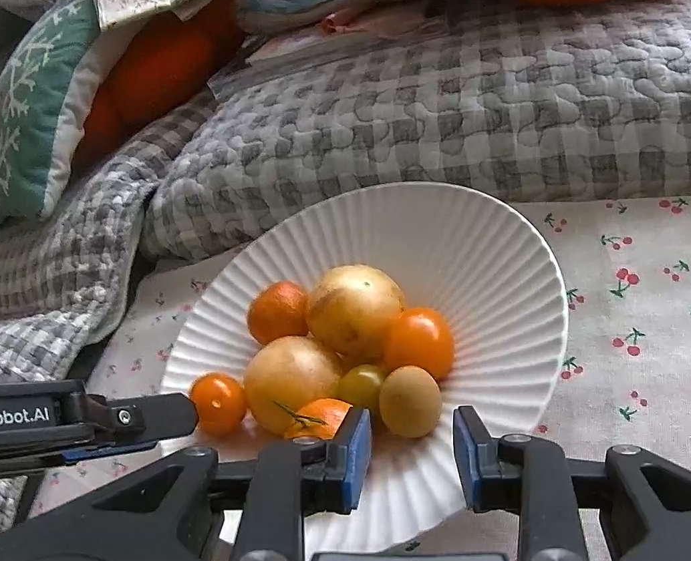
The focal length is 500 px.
What's the z-distance of the point at (575, 41) from the camera?
Answer:
In camera coordinates, the point at (575, 41) has a depth of 28.3 cm.
What's the z-distance of the point at (351, 463) from the camera?
Answer:
In camera coordinates, the point at (351, 463) has a depth of 9.7 cm.
What's the z-distance of the point at (252, 171) from the camera?
Answer:
In camera coordinates, the point at (252, 171) has a depth of 35.5 cm.
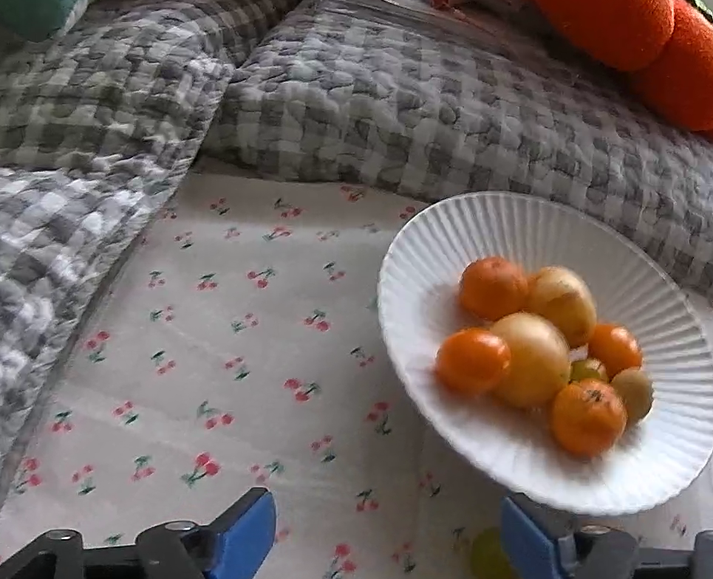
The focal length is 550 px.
What's the z-distance of the point at (278, 442) from the camera?
Answer:
In camera coordinates, the point at (278, 442) has a depth of 25.0 cm.
What's the z-distance of the point at (494, 15) from the camera?
Answer:
In camera coordinates, the point at (494, 15) has a depth of 50.3 cm.
What's the z-distance of the point at (275, 180) from the camera?
Answer:
In camera coordinates, the point at (275, 180) has a depth of 37.0 cm.
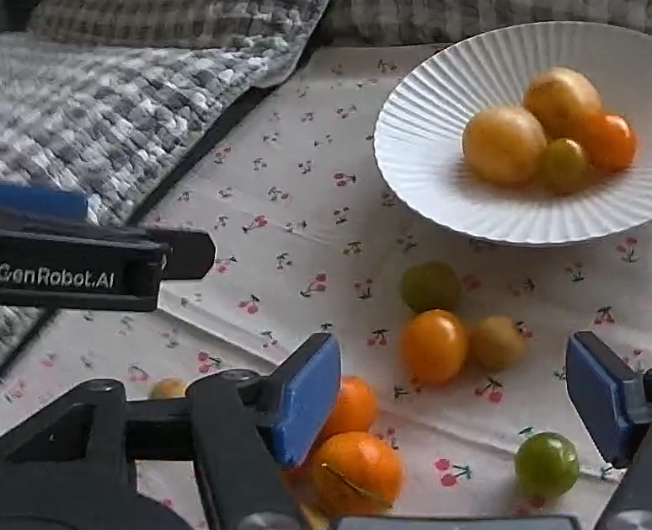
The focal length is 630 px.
What's the z-distance of the point at (346, 227) from the camera?
Answer:
In camera coordinates, the point at (346, 227) has a depth of 38.4 cm.
What's the z-distance of the point at (554, 480) from the camera?
Answer:
In camera coordinates, the point at (554, 480) has a depth of 22.8 cm.
What's the z-distance of the point at (0, 281) from the camera?
Answer:
In camera coordinates, the point at (0, 281) has a depth of 14.4 cm.
